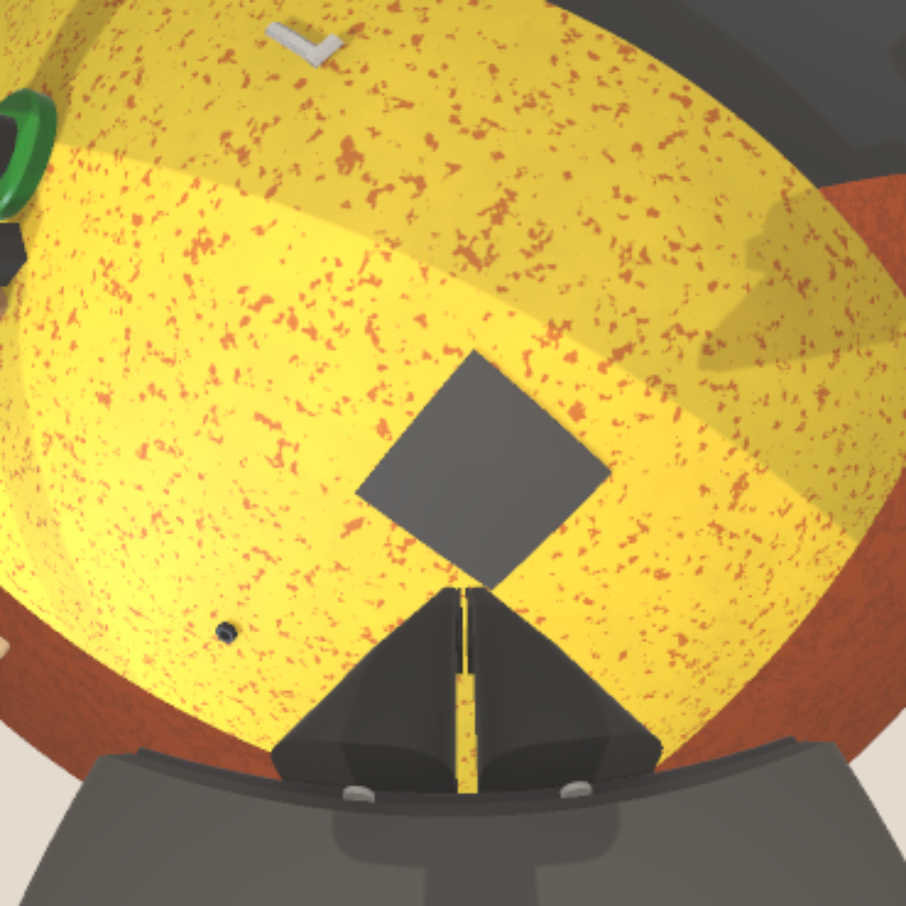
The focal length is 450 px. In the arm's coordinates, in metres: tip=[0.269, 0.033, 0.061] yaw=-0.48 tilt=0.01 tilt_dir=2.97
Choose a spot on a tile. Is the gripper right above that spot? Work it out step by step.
Tile: pixel (483, 473)
Spot straight below the gripper: (463, 475)
Gap right in the picture ≈ 0.010 m
Gap up in the picture ≈ 0.001 m
Picture right, in the arm's axes = (cos(yaw), sin(yaw)) = (cos(-0.48), sin(-0.48)) = (0.887, -0.462)
Picture up, in the arm's axes = (-sin(yaw), cos(yaw)) = (0.462, 0.887)
Move = gap right × picture right + gap up × picture up = 0.010 × (0.887, -0.462) + 0.001 × (0.462, 0.887) = (0.009, -0.004) m
New position = tip + move = (0.269, 0.033) + (0.009, -0.004) = (0.278, 0.029) m
Length of the move = √(0.009² + (-0.004)²) = 0.010 m
Lined up (within 0.02 m)? 0.010 < 0.02, so yes
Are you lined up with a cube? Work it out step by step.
Cube: pixel (3, 258)
Spot straight below the gripper: (463, 475)
Gap right in the picture ≈ -0.268 m
Gap up in the picture ≈ 0.149 m
Picture right, in the arm's axes = (cos(yaw), sin(yaw)) = (cos(-0.48), sin(-0.48)) = (0.887, -0.462)
Picture up, in the arm's axes = (-sin(yaw), cos(yaw)) = (0.462, 0.887)
Move = gap right × picture right + gap up × picture up = -0.268 × (0.887, -0.462) + 0.149 × (0.462, 0.887) = (-0.169, 0.256) m
New position = tip + move = (0.269, 0.033) + (-0.169, 0.256) = (0.100, 0.289) m
Length of the move = √((-0.169)² + 0.256²) = 0.307 m
Lined up (within 0.02 m)? 0.307 ≥ 0.02, so no
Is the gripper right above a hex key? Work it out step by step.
Hex key: pixel (302, 45)
Spot straight below the gripper: (463, 475)
Gap right in the picture ≈ -0.070 m
Gap up in the picture ≈ 0.216 m
Picture right, in the arm's axes = (cos(yaw), sin(yaw)) = (cos(-0.48), sin(-0.48)) = (0.887, -0.462)
Picture up, in the arm's axes = (-sin(yaw), cos(yaw)) = (0.462, 0.887)
Move = gap right × picture right + gap up × picture up = -0.070 × (0.887, -0.462) + 0.216 × (0.462, 0.887) = (0.038, 0.224) m
New position = tip + move = (0.269, 0.033) + (0.038, 0.224) = (0.307, 0.257) m
Length of the move = √(0.038² + 0.224²) = 0.227 m
Lined up (within 0.02 m)? 0.227 ≥ 0.02, so no
